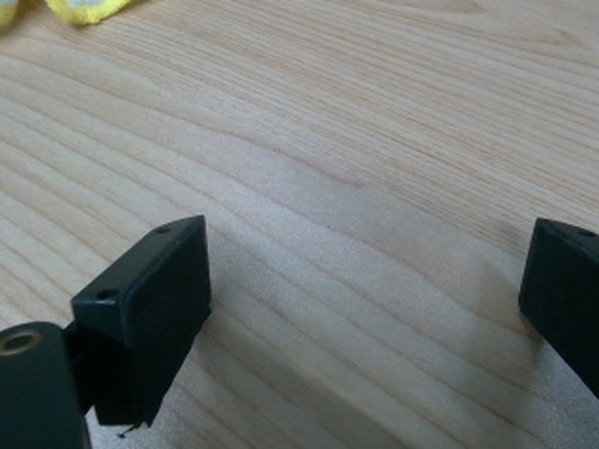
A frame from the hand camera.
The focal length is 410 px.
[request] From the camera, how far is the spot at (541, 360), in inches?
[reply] The camera is 3.6 inches from the spot at (541, 360).
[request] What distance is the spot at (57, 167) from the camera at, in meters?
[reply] It's about 0.127 meters away.
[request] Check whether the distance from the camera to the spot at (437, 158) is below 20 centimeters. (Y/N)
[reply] Y
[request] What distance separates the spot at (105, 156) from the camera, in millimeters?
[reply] Depth: 127 millimeters.
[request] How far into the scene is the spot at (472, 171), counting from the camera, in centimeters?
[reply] Its depth is about 11.7 centimeters.
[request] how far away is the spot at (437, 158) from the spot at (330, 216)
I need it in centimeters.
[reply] My estimate is 3.8 centimeters.
